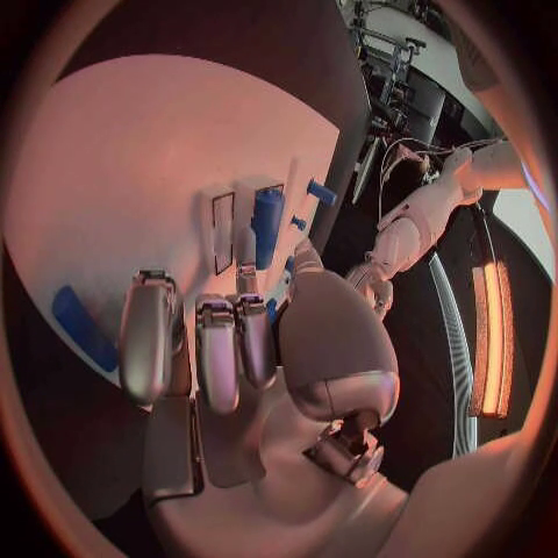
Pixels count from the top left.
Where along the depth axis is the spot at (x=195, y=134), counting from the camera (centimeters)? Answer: 6.7 cm
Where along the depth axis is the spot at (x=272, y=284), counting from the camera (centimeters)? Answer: 29.5 cm
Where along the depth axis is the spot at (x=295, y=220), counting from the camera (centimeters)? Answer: 21.7 cm
